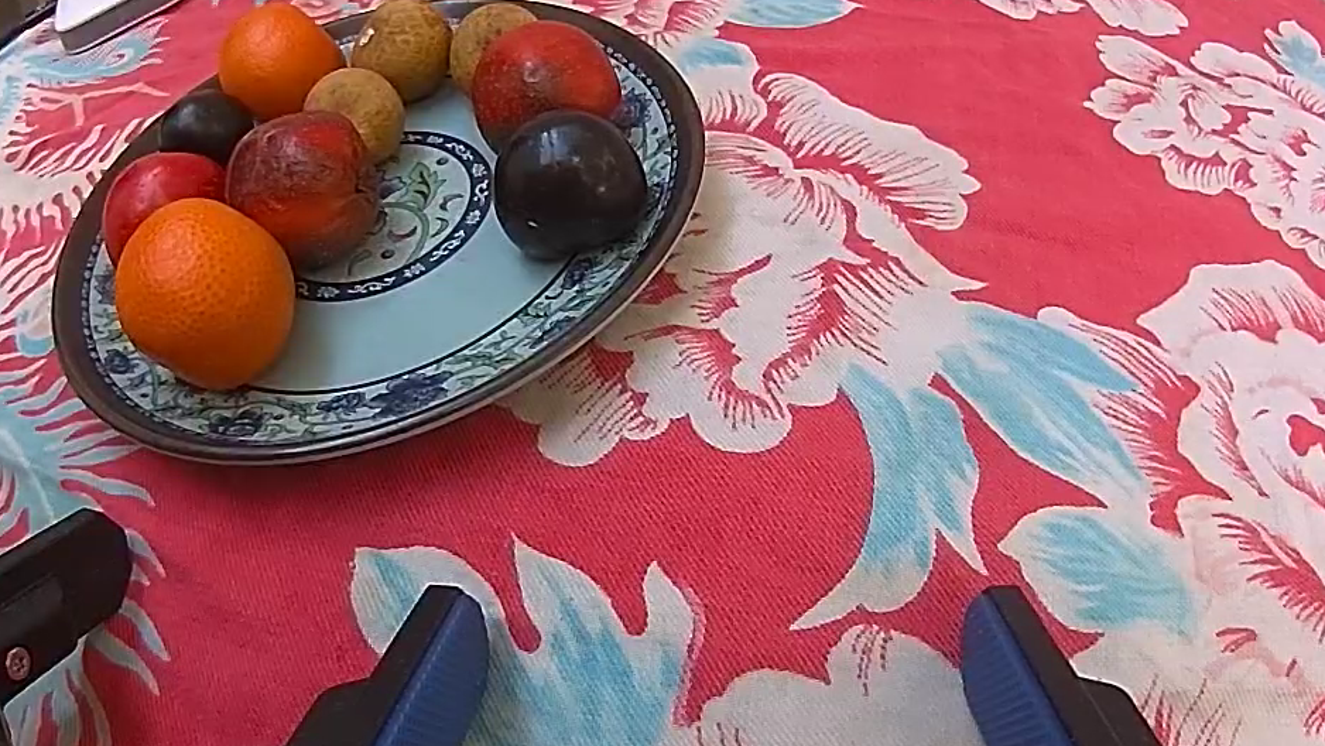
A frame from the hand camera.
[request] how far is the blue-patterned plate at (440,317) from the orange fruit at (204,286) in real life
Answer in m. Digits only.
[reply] 0.046
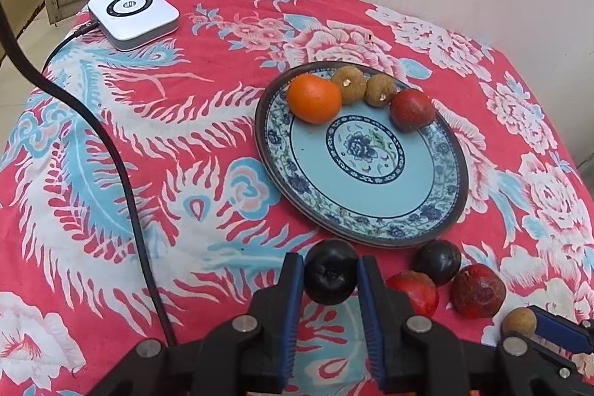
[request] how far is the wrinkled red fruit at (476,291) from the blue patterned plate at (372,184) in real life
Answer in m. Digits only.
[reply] 0.090
